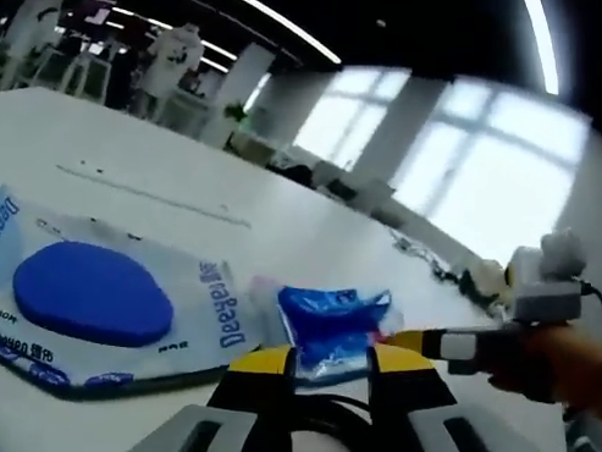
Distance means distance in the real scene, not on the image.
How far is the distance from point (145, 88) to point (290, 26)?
2499mm

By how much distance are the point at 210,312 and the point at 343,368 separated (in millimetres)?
103

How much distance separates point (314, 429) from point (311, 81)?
5.462 metres

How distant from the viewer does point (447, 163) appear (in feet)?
7.333

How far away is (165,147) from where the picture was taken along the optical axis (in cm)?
52.9

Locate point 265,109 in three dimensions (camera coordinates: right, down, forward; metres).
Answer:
(-0.874, -2.745, 5.661)

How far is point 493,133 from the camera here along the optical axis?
1884 mm

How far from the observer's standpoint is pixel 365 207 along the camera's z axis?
2053mm

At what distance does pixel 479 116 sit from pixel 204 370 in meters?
2.930

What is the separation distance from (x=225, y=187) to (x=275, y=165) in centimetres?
226.9

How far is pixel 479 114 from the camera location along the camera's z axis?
6.664ft

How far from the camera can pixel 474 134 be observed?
2.051 metres

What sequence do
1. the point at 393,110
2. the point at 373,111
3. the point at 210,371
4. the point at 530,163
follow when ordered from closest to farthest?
the point at 210,371 → the point at 530,163 → the point at 393,110 → the point at 373,111

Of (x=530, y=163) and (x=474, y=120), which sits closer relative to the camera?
(x=530, y=163)

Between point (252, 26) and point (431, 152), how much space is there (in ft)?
13.476

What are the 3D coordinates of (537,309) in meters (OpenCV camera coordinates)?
(0.174, 0.060, 0.124)

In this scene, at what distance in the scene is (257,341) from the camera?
0.141 metres

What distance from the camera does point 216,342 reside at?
13.7cm

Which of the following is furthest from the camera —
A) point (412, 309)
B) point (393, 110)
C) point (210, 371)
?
point (393, 110)

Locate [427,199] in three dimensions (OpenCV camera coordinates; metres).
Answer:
(1.237, -0.269, 2.322)

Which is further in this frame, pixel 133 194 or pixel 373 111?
pixel 373 111

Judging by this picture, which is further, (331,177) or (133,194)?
(331,177)

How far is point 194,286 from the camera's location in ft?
0.567
